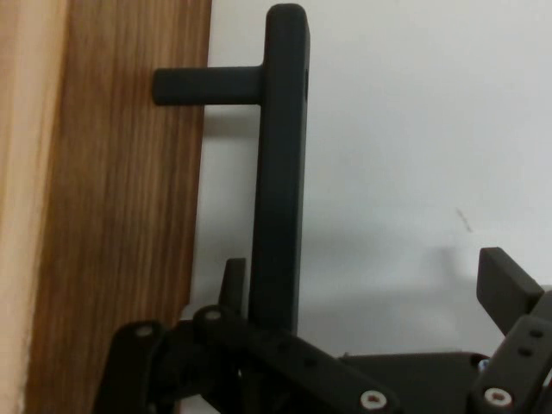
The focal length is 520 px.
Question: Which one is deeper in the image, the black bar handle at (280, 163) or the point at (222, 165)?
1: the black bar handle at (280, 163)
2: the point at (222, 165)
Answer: 2

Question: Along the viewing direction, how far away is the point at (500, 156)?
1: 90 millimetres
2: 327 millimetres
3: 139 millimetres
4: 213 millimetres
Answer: 4

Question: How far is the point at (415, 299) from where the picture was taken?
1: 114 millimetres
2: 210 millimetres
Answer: 2

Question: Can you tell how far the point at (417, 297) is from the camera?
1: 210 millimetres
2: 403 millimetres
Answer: 1

